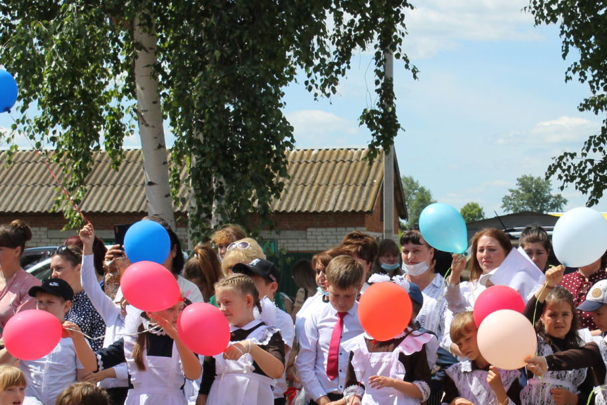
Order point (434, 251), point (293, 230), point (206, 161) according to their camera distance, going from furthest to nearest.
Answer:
1. point (293, 230)
2. point (206, 161)
3. point (434, 251)

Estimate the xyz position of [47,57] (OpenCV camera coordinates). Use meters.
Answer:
(-2.91, -1.64, 13.55)

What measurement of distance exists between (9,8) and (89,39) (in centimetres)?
242

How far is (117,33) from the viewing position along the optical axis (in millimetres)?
14855

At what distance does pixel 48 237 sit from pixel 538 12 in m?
19.9

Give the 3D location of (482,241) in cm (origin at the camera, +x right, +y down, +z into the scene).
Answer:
(103, 22, 658)

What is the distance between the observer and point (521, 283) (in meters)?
6.50

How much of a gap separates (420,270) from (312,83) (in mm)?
8596

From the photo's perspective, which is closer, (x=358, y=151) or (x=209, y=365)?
(x=209, y=365)

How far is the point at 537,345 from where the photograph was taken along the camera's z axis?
5.57m

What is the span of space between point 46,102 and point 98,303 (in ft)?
26.5

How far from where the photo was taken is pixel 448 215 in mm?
6950

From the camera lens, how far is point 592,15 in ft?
58.2

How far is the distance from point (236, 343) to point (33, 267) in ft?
29.1

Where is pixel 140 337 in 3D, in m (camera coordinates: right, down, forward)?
(-0.85, 0.71, 6.11)

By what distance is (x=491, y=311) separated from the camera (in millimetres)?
5752

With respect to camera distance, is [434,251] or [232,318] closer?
[232,318]

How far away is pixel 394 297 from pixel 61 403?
211cm

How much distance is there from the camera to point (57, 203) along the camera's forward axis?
15.1m

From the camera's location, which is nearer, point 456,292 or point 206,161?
point 456,292

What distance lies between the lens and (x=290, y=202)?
3278cm

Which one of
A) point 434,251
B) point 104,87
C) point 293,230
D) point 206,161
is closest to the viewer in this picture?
point 434,251

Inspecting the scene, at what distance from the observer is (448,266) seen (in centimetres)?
871
